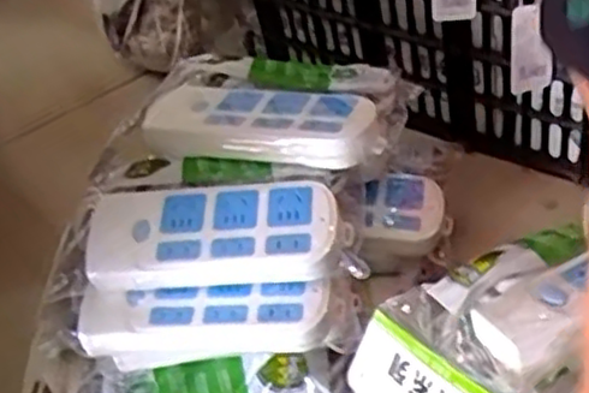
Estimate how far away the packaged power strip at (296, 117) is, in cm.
69.2
